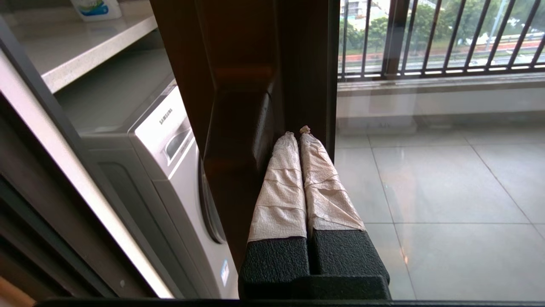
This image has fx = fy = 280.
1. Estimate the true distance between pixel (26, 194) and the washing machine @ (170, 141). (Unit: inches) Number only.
14.2
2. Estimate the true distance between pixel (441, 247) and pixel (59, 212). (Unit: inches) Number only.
57.5
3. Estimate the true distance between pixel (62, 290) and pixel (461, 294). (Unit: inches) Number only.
52.3
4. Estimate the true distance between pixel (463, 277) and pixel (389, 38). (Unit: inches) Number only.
57.2
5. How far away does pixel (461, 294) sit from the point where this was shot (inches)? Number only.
43.3
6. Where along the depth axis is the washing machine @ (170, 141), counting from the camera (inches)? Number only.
24.6
